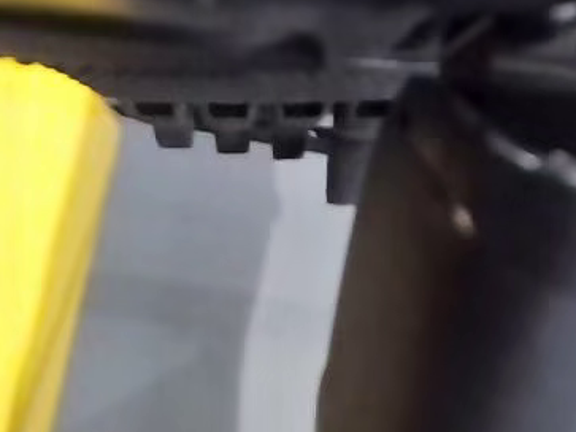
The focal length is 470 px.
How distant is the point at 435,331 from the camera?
0.049 meters

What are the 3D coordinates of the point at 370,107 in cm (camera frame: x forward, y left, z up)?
(7.8, -1.4, 1.8)

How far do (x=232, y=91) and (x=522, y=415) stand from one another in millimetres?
57

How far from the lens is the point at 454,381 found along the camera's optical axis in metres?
0.048

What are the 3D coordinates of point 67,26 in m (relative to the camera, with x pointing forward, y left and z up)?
(0.053, 0.025, 0.022)

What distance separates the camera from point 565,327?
1.69 inches

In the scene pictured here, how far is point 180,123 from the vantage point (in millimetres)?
95

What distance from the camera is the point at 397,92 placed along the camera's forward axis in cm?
6.0

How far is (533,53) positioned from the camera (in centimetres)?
4.7

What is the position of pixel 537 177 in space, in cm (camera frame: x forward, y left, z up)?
(4.1, -2.1, 0.3)

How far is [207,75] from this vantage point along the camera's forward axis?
0.234 ft

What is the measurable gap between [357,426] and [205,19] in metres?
0.053

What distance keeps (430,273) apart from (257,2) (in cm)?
3.5

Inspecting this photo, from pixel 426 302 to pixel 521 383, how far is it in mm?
11

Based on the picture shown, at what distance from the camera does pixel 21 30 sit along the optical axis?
52 millimetres

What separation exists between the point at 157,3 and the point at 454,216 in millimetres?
41

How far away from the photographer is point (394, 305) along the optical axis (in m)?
0.053
